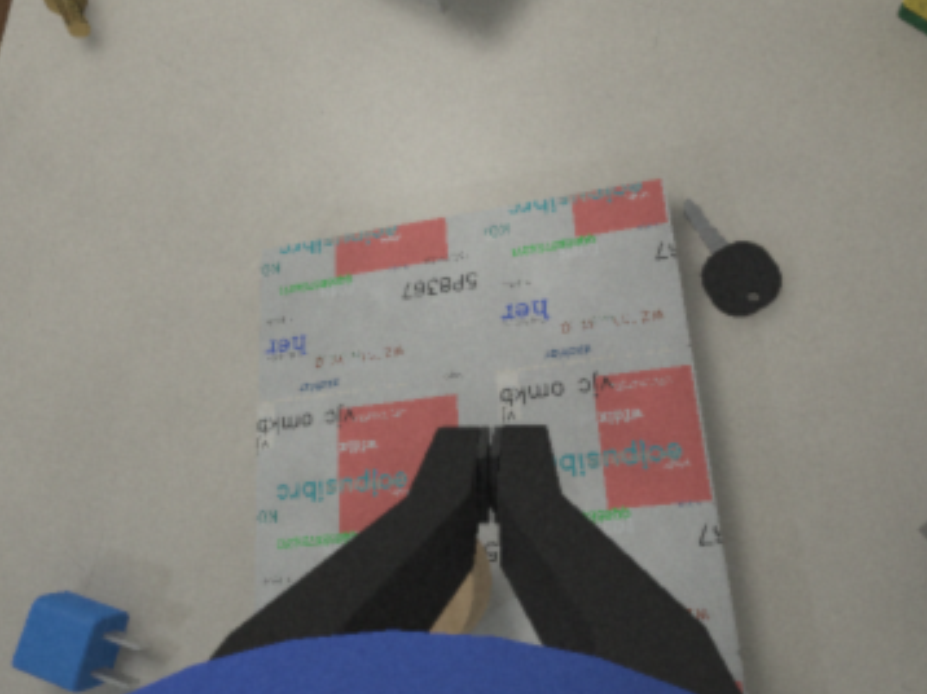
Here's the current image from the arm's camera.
In the photo, the key at <734, 270> is found to the right of the gripper.
Seen from the hand camera, aiming at the plug at <73, 643> calls for a shift down.
The gap between the jaw tips and pixel <319, 278> is about 0.138 metres.
The forward distance from the fingertips along the gripper's pointing direction to the plug at <73, 643> is 0.067 metres.
The lateral move that lines the hand up with the bolt at <66, 1> is 0.218 metres left.
Centering the tool tip on pixel <244, 296> calls for a sideways translation of 0.110 metres left.
Relative to the gripper, the plug at <73, 643> is on the left.
With respect to the fingers, pixel <394, 304> is located on the left.
